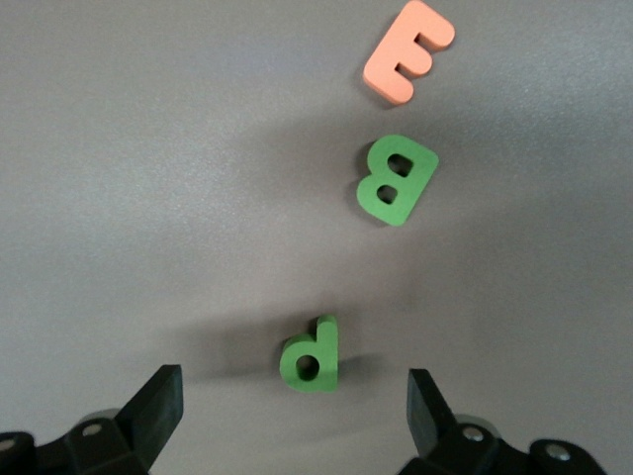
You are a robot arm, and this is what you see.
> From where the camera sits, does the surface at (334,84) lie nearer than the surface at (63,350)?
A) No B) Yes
B
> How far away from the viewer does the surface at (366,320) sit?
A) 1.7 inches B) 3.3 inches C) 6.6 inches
C
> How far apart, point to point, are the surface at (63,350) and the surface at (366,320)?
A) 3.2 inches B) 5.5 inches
B
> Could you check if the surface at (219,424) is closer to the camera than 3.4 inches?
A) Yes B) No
B
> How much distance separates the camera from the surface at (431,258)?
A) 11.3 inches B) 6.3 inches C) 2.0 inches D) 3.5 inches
B
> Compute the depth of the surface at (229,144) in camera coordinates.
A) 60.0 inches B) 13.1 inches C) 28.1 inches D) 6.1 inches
D
